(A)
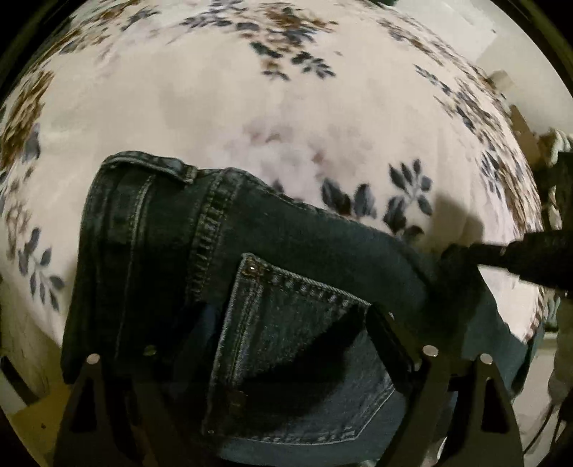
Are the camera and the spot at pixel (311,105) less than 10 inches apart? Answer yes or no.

yes

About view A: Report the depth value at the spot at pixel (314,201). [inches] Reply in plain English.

The spot at pixel (314,201) is at a depth of 6.0 inches.

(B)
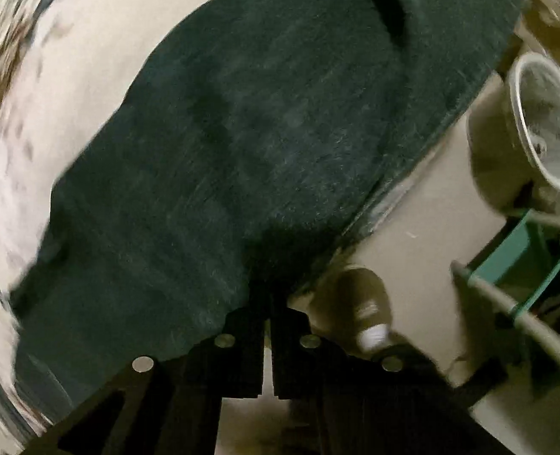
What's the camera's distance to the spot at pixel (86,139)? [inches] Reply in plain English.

From the look of it, the spot at pixel (86,139) is 6.8 inches from the camera.

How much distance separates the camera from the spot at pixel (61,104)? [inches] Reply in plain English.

The range from the camera to the spot at pixel (61,104) is 6.3 inches.

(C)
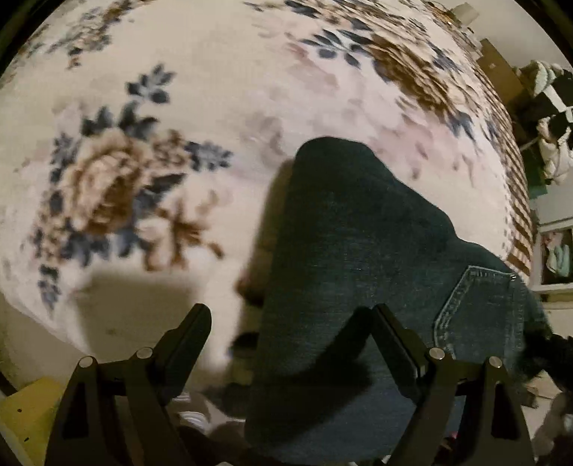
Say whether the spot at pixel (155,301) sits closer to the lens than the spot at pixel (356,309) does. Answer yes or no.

no

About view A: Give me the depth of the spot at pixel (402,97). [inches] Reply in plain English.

Along the camera's viewing axis, the spot at pixel (402,97) is 7.3 inches out.

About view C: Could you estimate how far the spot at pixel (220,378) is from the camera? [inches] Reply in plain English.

The spot at pixel (220,378) has a depth from the camera of 5.8 inches.

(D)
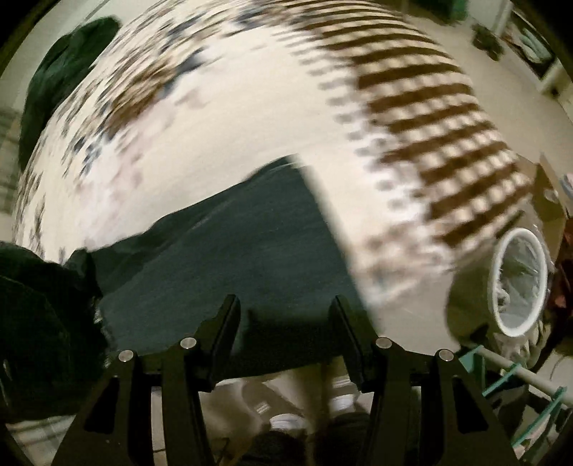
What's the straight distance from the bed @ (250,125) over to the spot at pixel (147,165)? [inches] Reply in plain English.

A string stretched from the bed @ (250,125) to the spot at pixel (147,165) would measure 6.5 inches.

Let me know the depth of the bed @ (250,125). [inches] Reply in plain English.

The depth at the bed @ (250,125) is 9.3 inches.

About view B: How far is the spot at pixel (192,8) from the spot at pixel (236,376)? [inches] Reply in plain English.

As the crow flies, the spot at pixel (192,8) to the spot at pixel (236,376) is 8.9 inches.

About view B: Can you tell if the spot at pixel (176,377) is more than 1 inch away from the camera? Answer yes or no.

yes

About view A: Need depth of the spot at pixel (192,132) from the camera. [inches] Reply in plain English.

The range from the camera to the spot at pixel (192,132) is 5.3 inches.

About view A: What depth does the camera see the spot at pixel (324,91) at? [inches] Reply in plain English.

The distance between the lens and the spot at pixel (324,91) is 6.2 inches.

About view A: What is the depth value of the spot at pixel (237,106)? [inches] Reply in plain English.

The camera is separated from the spot at pixel (237,106) by 5.6 inches.

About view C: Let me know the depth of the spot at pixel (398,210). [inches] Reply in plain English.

Measured from the camera, the spot at pixel (398,210) is 5.9 inches away.

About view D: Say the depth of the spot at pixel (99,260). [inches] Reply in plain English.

The estimated depth of the spot at pixel (99,260) from the camera is 10.8 inches.

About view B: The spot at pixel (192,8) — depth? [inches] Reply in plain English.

The spot at pixel (192,8) sits 5.4 inches from the camera.

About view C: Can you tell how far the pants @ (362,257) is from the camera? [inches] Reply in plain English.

The photo places the pants @ (362,257) at a depth of 5.3 inches.

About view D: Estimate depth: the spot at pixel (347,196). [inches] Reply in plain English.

The spot at pixel (347,196) lies at roughly 8.5 inches from the camera.

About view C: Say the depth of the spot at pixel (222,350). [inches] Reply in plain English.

From the lens, the spot at pixel (222,350) is about 6.0 inches away.

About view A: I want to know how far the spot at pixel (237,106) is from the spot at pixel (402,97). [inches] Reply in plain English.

A straight line from the spot at pixel (237,106) to the spot at pixel (402,97) would be 7.1 inches long.

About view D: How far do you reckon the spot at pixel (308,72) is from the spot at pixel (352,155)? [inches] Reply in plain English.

The spot at pixel (308,72) and the spot at pixel (352,155) are 5.4 inches apart.

